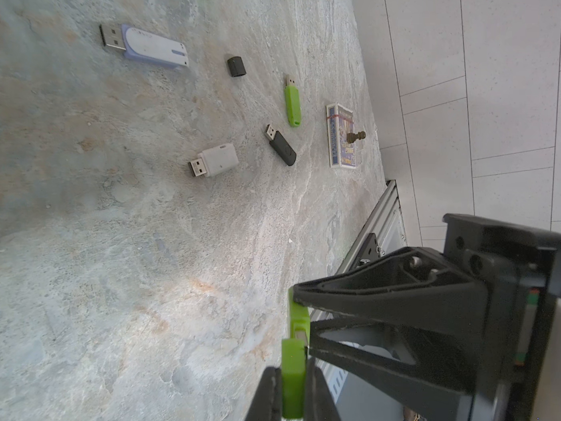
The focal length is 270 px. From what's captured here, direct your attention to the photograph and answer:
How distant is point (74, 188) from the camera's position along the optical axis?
0.535 feet

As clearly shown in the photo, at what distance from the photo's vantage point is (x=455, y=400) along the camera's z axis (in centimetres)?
10.4

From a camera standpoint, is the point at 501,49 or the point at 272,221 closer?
the point at 272,221

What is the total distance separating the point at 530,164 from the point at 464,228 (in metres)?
0.575

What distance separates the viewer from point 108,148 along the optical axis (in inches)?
7.03

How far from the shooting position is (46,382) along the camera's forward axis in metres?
0.145

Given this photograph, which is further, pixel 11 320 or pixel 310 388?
pixel 11 320

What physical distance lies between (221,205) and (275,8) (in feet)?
0.767

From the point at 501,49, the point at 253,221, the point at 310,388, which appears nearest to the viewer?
the point at 310,388

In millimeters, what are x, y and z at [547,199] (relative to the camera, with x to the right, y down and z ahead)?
(551, -21, 522)

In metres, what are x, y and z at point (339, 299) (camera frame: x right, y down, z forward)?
(0.029, 0.041, 0.127)

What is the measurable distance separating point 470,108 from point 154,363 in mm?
645

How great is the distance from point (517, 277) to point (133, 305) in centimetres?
21.1

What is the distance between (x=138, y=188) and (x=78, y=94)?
0.059 metres

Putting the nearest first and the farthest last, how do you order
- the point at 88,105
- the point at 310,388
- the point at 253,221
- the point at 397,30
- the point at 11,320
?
the point at 310,388 < the point at 11,320 < the point at 88,105 < the point at 253,221 < the point at 397,30

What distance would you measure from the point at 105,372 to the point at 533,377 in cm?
22.2

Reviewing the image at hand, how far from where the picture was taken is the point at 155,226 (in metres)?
0.198

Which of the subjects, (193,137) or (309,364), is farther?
(193,137)

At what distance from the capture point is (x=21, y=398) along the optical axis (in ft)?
0.452

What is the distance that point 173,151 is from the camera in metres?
0.213

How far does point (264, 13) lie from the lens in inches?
12.09

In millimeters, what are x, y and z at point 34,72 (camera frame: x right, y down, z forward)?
(-130, -68, 154)

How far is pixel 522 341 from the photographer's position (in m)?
0.101
